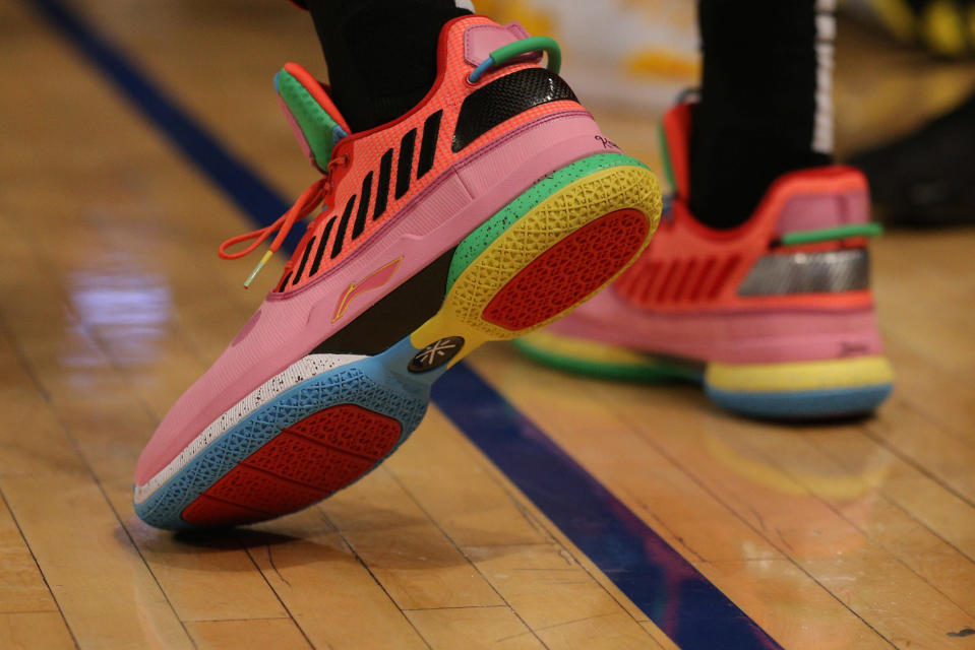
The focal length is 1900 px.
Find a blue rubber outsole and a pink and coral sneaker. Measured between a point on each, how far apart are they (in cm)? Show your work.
Blue rubber outsole: pixel (291, 409), depth: about 90.9 cm
Pink and coral sneaker: pixel (399, 276), depth: about 90.1 cm
Offset across the image: about 8.2 cm
Depth offset = 90.9 - 90.1 = 0.8 cm
Straight-line distance = sqrt(offset across the image^2 + depth offset^2) = sqrt(8.2^2 + 0.8^2) = 8.2 cm
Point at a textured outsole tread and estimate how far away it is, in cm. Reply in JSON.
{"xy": [298, 465], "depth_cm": 93.1}
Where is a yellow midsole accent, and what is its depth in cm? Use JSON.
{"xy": [532, 247], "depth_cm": 86.6}
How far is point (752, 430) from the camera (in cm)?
118.8
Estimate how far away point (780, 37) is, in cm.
115.2
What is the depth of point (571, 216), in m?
0.86
